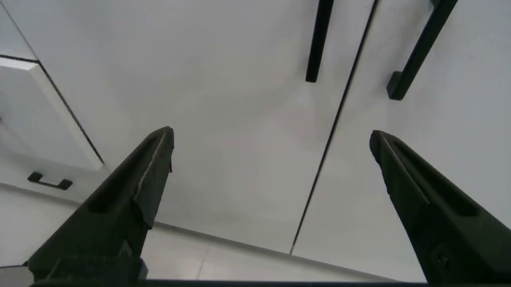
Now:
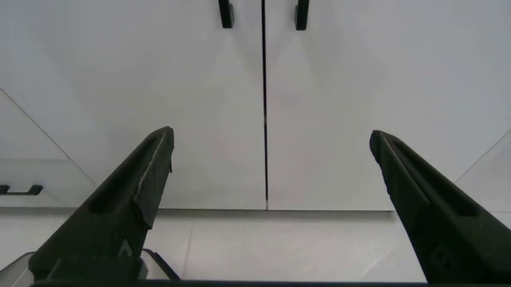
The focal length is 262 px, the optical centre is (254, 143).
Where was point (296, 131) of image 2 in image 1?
[348, 190]
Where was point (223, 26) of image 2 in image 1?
[306, 79]
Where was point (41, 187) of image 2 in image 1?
[70, 183]
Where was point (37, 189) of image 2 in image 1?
[66, 184]
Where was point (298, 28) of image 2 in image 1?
[392, 97]
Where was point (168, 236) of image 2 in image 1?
[182, 254]
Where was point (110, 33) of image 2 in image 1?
[184, 61]
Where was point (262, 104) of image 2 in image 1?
[321, 156]
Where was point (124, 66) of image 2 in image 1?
[187, 93]
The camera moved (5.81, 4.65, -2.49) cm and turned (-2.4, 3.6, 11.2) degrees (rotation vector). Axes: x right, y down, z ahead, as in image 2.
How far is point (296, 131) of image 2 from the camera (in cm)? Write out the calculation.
In image 1: (348, 190)
Lens distortion: small
With the camera's turn undone = (348, 190) rotated by (2.4, -3.6, -11.2) degrees = (336, 161)
Shift in x = 336 - 296 = 40 px
Pixels from centre = 336 - 254 = 82 px
Depth = (focal length * move right - pixels from centre * move ahead) / shift = (262 * 5.81 - 82 * (-2.49)) / 40 = (1522.22 - (-204.18)) / 40 = 1726.4 / 40 = 43.2 cm
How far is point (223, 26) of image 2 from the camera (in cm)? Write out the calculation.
In image 1: (306, 79)
Lens distortion: small
With the camera's turn undone = (306, 79) rotated by (2.4, -3.6, -11.2) degrees = (275, 61)
Shift in x = 275 - 223 = 52 px
Pixels from centre = 275 - 254 = 21 px
Depth = (focal length * move right - pixels from centre * move ahead) / shift = (262 * 5.81 - 21 * (-2.49)) / 52 = (1522.22 - (-52.29)) / 52 = 1574.51 / 52 = 30.3 cm
